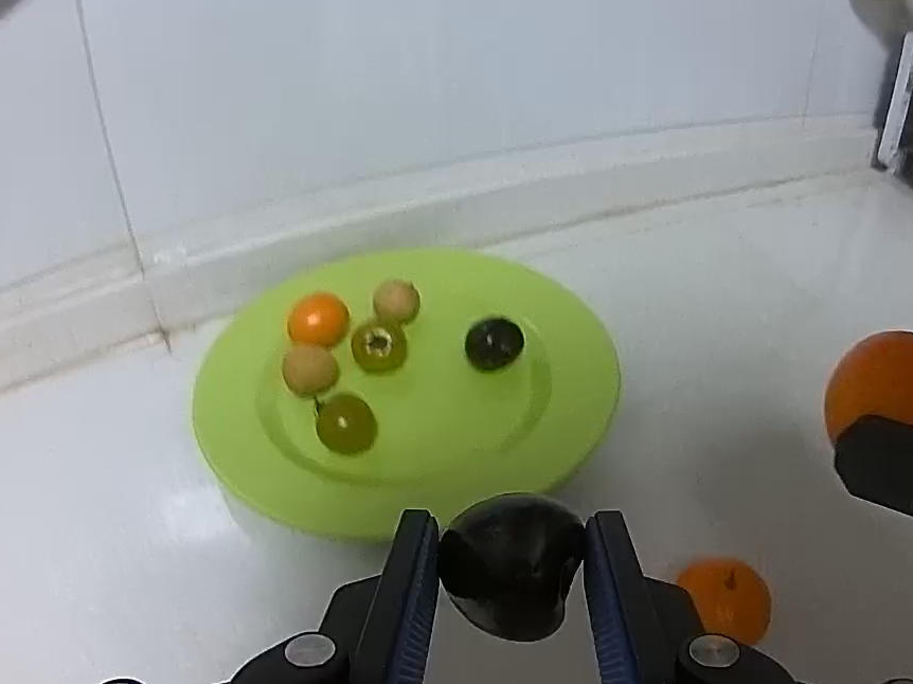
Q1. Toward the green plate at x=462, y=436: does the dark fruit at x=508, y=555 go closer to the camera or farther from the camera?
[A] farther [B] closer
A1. A

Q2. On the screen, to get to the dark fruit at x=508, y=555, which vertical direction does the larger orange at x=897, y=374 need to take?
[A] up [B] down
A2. B

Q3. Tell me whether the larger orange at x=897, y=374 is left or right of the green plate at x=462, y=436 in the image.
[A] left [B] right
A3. B

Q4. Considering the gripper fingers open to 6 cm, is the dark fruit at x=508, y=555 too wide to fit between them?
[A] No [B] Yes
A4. A

